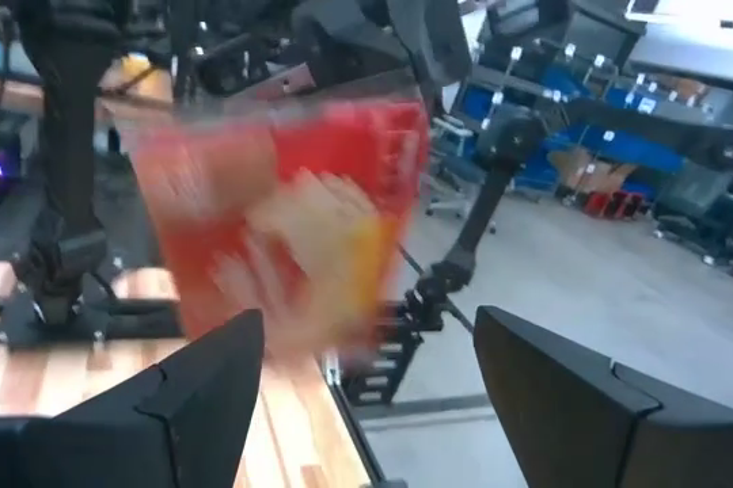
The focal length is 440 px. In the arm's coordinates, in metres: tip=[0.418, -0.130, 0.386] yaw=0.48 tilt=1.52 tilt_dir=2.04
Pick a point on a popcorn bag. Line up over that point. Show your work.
Popcorn bag: pixel (280, 187)
Spot straight below the gripper: below the image
Error right in the image ≈ -0.033 m
Error up in the image ≈ 0.056 m
Image right, in the arm's axes = (cos(yaw), sin(yaw)) = (cos(0.48), sin(0.48)) = (0.887, 0.462)
Image up, in the arm's axes = (-sin(yaw), cos(yaw)) = (-0.462, 0.887)
Move = error right × image right + error up × image up = -0.033 × (0.887, 0.462) + 0.056 × (-0.462, 0.887) = (-0.055, 0.034) m
New position = tip + move = (0.418, -0.130) + (-0.055, 0.034) = (0.363, -0.096) m
Distance to move = √((-0.055)² + 0.034²) = 0.065 m
Lined up already (within 0.02 m)? 0.065 ≥ 0.02, so no
